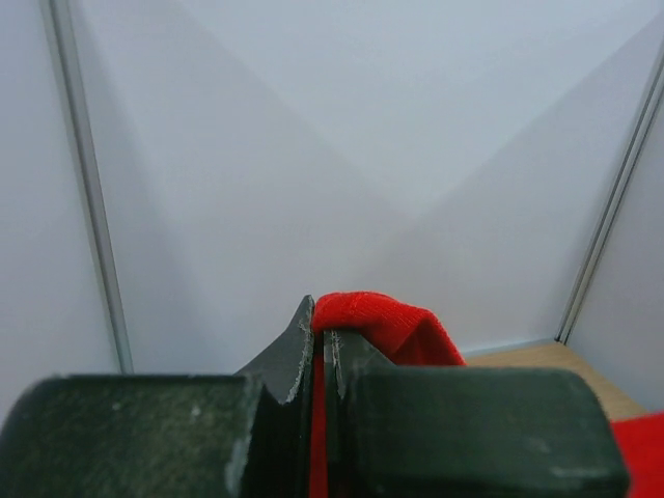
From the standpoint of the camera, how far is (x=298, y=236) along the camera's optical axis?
33.56 inches

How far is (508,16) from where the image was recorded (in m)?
0.77

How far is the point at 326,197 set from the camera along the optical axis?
0.83m

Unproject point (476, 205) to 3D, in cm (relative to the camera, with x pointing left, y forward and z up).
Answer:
(-33.5, 94.7, 10.6)

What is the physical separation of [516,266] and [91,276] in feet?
3.19

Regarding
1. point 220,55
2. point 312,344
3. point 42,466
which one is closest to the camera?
point 42,466

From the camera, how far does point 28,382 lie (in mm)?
455

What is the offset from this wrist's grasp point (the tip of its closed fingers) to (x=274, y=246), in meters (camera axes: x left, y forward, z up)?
(0.118, 0.697, 0.028)

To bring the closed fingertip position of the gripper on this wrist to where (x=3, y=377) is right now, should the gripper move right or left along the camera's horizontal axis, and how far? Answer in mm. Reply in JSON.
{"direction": "left", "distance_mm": 329}

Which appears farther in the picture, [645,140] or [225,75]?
[645,140]

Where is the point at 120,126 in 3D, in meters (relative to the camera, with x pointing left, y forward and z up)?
(0.353, 0.672, 0.208)

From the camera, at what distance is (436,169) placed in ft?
2.87

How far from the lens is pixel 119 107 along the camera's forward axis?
66.1 centimetres

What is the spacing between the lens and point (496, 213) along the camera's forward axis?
0.97 metres

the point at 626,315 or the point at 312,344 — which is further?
the point at 626,315

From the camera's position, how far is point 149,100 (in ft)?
2.19

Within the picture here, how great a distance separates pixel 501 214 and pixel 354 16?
22.12 inches

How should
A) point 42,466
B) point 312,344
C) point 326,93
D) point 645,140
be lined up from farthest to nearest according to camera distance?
point 645,140 > point 326,93 > point 312,344 > point 42,466

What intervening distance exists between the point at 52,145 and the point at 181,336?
1.501 feet

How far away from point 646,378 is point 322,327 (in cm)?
123.1

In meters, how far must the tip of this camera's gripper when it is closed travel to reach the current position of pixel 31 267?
0.49

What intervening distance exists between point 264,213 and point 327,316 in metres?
0.71

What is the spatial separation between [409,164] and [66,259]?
639mm

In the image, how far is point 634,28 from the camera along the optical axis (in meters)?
0.86

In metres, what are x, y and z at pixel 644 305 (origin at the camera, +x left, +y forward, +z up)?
(-0.774, 1.000, -0.135)

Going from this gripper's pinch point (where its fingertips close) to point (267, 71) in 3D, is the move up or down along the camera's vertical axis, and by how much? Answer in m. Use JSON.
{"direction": "up", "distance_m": 0.328}

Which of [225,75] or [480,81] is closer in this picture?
[225,75]
